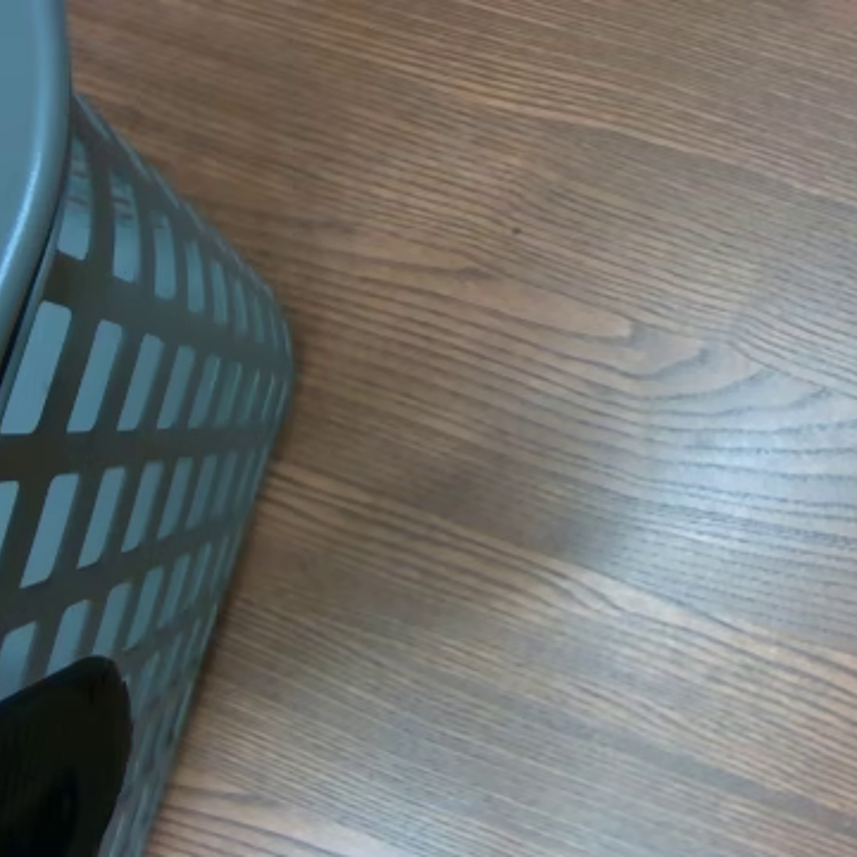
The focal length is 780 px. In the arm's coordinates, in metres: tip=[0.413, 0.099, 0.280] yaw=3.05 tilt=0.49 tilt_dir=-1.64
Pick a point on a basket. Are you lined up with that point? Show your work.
Basket: pixel (127, 370)
Where the gripper would land: (532, 521)
Offset right in the picture ≈ -0.101 m
Offset up in the picture ≈ 0.053 m
Picture right, in the arm's axes = (cos(yaw), sin(yaw)) = (cos(3.05), sin(3.05)) = (-0.996, 0.091)
Picture up, in the arm's axes = (-sin(yaw), cos(yaw)) = (-0.091, -0.996)
Move = offset right × picture right + offset up × picture up = -0.101 × (-0.996, 0.091) + 0.053 × (-0.091, -0.996) = (0.096, -0.062) m
New position = tip + move = (0.413, 0.099) + (0.096, -0.062) = (0.509, 0.037) m
Length of the move = √(0.096² + (-0.062)²) = 0.114 m
Lined up (within 0.02 m)? 0.114 ≥ 0.02, so no
